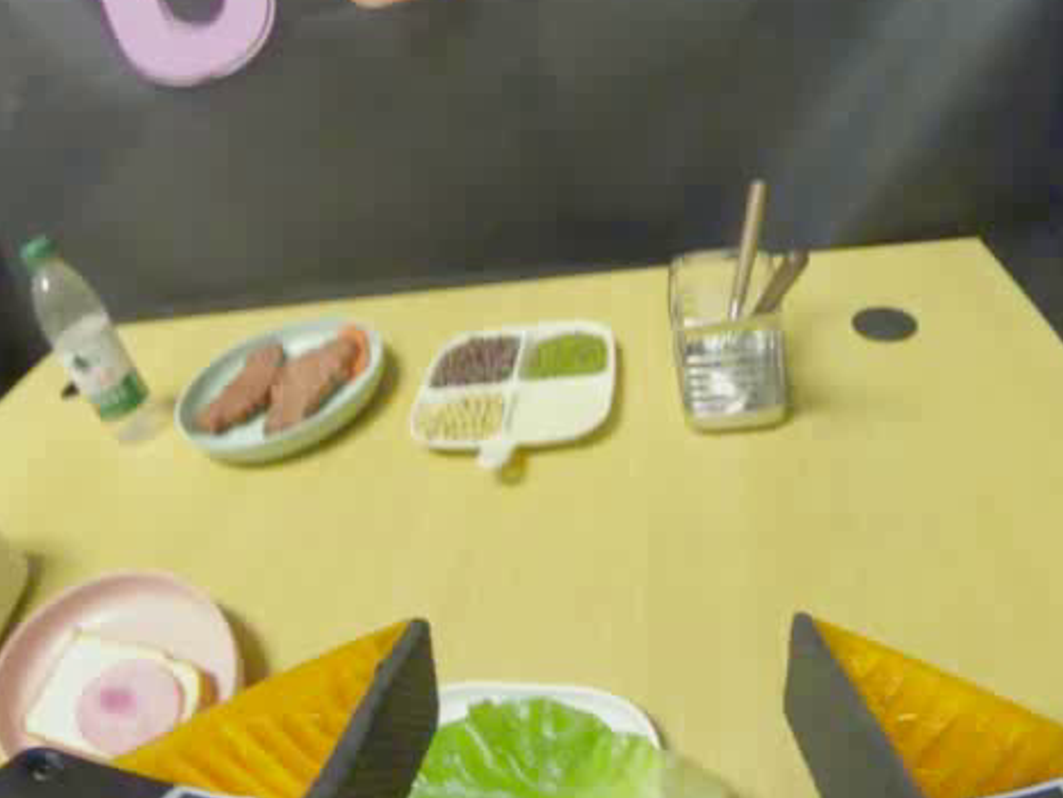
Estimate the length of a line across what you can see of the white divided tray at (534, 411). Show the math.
True size ~ 16.5 cm
Edges: (411, 407), (615, 385)
Size in the image = sqrt((615 - 411)**2 + (407 - 385)**2) = 205 px
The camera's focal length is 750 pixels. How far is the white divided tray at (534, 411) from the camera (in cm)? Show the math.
Depth = focal length * true size / size in the image = 750 * 16.5 / 205 = 60.4 cm
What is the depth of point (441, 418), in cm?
56.3
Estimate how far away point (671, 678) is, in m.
0.35
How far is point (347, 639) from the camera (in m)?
0.39
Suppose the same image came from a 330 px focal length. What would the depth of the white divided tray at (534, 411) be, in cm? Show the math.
Depth = focal length * true size / size in the image = 330 * 16.5 / 205 = 26.6 cm
